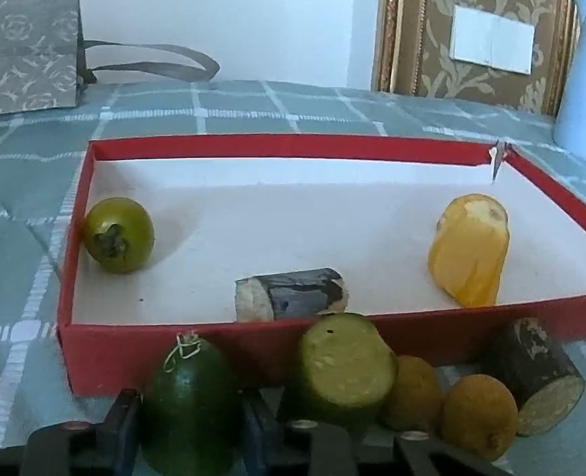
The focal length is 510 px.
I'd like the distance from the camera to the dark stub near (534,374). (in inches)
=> 6.8 in
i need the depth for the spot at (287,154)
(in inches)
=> 13.7 in
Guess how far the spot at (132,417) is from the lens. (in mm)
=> 119 mm
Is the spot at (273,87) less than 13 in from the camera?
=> nope
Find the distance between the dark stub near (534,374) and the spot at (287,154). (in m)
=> 0.226 m
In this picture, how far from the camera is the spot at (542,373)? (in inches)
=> 6.7 in
